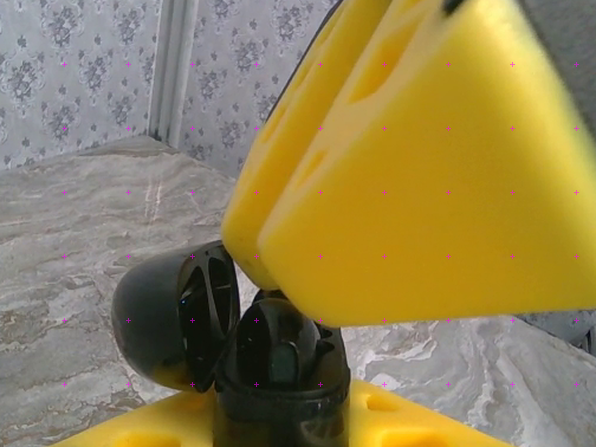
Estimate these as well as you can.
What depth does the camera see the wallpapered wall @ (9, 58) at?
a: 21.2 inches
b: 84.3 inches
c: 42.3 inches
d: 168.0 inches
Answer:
a
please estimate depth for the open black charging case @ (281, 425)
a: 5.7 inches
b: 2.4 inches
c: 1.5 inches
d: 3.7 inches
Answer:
b
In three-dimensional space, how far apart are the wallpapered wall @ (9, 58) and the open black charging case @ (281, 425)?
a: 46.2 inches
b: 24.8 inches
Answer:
b
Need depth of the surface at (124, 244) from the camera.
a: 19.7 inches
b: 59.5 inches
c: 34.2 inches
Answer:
a
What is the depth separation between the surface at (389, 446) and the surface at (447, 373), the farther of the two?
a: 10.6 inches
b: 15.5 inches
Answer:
b
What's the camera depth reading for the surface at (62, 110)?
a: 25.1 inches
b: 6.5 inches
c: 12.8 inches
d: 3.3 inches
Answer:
a
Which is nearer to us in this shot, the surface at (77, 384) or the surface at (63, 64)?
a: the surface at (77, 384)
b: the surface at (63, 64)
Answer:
a
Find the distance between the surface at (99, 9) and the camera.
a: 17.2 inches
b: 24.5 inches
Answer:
b
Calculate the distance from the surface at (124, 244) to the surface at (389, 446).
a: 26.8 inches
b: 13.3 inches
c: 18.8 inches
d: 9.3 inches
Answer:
c
